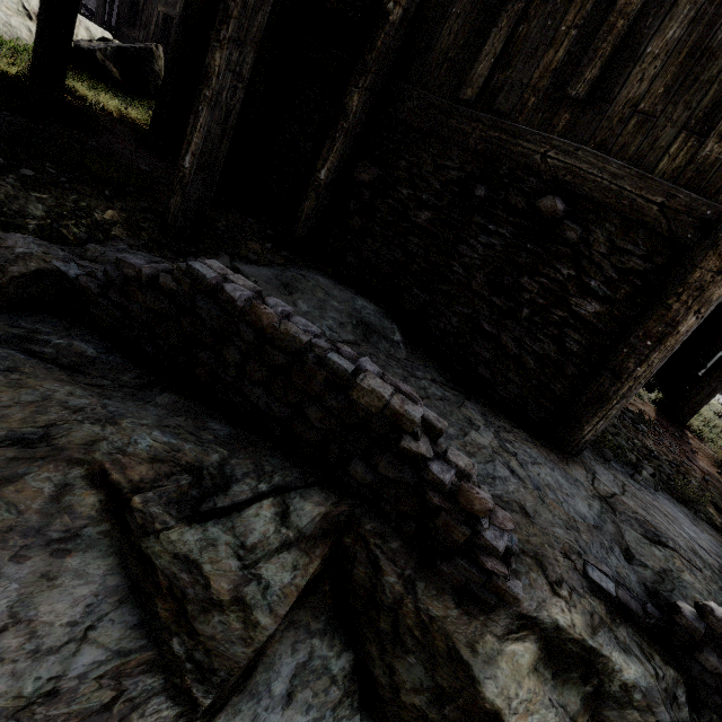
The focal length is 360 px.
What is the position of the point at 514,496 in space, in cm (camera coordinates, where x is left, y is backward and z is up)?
(-140, -328, -124)

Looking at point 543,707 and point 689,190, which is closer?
point 543,707

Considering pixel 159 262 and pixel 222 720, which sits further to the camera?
pixel 159 262

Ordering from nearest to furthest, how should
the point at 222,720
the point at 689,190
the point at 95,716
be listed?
the point at 95,716, the point at 222,720, the point at 689,190

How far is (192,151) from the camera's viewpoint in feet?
13.6

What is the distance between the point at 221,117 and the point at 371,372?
12.2 feet

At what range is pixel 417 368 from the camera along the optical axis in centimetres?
464

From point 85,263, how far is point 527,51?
17.0ft

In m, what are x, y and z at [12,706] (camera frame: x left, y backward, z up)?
(1.32, -1.37, -1.31)

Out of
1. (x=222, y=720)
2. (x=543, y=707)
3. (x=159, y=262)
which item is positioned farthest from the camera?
(x=159, y=262)

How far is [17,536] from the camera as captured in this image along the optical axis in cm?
156

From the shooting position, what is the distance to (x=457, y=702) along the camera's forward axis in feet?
6.80

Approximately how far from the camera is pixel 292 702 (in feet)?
6.72

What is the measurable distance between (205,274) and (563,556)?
3374 millimetres

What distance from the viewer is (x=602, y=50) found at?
3.78m

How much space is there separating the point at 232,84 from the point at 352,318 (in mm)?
2872

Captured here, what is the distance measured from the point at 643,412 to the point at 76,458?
907cm

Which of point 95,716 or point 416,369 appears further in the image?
point 416,369

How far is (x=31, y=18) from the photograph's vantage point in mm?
9047

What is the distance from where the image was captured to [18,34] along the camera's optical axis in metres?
8.74

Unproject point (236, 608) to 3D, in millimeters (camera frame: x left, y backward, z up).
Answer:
(573, -1658, -1137)

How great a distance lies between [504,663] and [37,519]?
103 inches

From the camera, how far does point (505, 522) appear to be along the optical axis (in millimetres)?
2225
